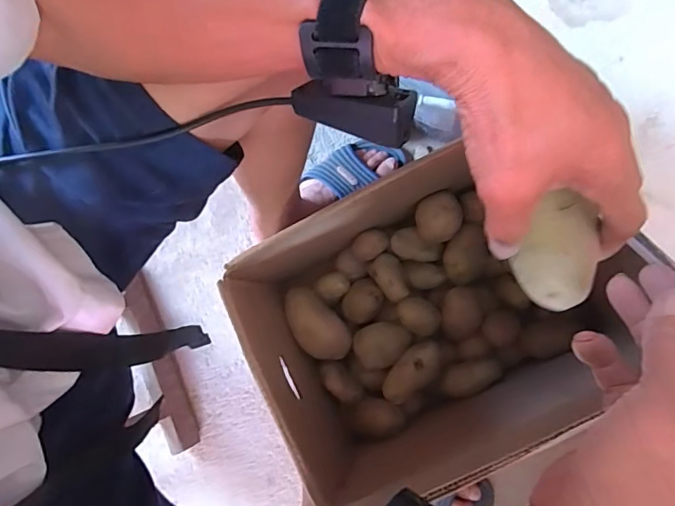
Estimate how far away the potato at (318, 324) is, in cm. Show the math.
Endpoints: (285, 296), (345, 357)
Real size: about 11.5 cm
Size in the image = sqrt((345 - 285)^2 + (357 - 296)^2) = 86 px
Focal length: about 480 px
Distance from the camera = focal length * real size / size in the image = 480 * 11.5 / 86 = 64.2 cm
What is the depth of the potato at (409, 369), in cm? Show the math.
Endpoints: (384, 398), (439, 344)
Real size: about 10.1 cm
Size in the image = sqrt((439 - 384)^2 + (398 - 344)^2) = 77 px
Distance from the camera = focal length * real size / size in the image = 480 * 10.1 / 77 = 63.0 cm
